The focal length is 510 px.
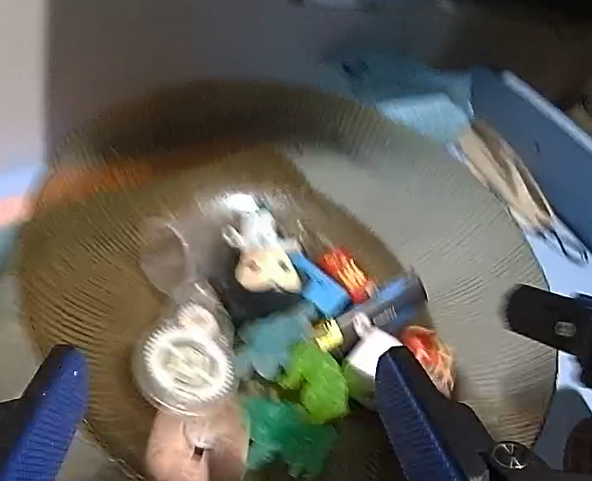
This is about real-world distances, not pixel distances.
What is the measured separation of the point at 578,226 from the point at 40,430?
1.650 feet

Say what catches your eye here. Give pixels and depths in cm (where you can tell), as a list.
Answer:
- ribbed amber glass plate [463,232]
- dark tube [385,310]: 27.5 cm
- white gear [184,359]: 22.3 cm
- pink toy [188,454]: 19.1 cm

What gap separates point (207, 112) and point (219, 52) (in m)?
0.074

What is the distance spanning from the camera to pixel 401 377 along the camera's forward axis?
106mm

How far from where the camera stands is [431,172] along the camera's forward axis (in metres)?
0.321

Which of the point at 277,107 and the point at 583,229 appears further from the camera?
the point at 583,229

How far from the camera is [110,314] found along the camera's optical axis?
0.765 feet

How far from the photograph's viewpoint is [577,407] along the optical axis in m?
0.305

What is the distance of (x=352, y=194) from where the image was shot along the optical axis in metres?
0.349

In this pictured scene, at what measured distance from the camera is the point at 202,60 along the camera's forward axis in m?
0.342

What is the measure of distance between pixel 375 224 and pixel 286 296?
0.119 meters

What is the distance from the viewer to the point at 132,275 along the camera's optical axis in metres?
0.259

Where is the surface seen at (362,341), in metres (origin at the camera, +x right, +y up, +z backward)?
(0.035, -0.051, -0.253)

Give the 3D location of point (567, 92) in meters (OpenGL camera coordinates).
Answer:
(0.584, 0.300, -0.924)

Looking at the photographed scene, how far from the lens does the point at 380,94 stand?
1.349 ft

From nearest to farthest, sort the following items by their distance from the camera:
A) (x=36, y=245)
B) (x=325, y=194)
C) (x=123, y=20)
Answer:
(x=36, y=245) < (x=123, y=20) < (x=325, y=194)

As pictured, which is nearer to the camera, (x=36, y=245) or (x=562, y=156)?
(x=36, y=245)

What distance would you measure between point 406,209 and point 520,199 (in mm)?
185
